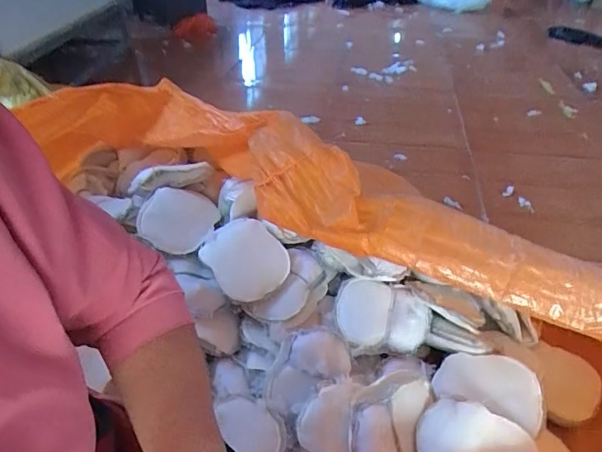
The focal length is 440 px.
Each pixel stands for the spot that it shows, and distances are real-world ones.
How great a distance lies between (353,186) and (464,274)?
0.151 meters

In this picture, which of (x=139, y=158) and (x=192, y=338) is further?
(x=139, y=158)

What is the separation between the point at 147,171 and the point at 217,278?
0.279 metres

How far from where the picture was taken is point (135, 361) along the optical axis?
13.80 inches

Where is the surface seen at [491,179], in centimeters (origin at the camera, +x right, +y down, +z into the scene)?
(70.2, -17.0, 162.3)

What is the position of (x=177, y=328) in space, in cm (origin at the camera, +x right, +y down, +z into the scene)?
(-10.5, 8.8, 37.6)

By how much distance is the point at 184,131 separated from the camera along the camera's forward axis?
3.062 ft

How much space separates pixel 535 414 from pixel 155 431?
2.110 ft

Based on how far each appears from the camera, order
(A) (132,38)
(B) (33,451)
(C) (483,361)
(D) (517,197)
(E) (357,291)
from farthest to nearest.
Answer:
(A) (132,38), (D) (517,197), (E) (357,291), (C) (483,361), (B) (33,451)

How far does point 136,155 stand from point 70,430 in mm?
880

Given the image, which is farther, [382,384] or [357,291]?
[357,291]

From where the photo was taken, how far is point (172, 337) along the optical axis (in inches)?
14.38

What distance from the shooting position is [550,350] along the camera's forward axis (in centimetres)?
90.6

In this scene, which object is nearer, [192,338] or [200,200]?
[192,338]

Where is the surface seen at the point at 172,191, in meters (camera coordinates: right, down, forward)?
(-0.263, -0.070, 0.897)

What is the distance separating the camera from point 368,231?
46.2 centimetres

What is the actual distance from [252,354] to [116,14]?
2.068 m

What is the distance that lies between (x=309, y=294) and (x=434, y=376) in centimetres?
28.1

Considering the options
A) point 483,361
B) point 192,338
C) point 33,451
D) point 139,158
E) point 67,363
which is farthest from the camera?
point 139,158

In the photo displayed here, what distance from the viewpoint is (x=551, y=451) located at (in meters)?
0.719

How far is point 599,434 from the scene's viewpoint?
80.8 centimetres

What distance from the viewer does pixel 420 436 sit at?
715 mm

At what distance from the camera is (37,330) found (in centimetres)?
25.3
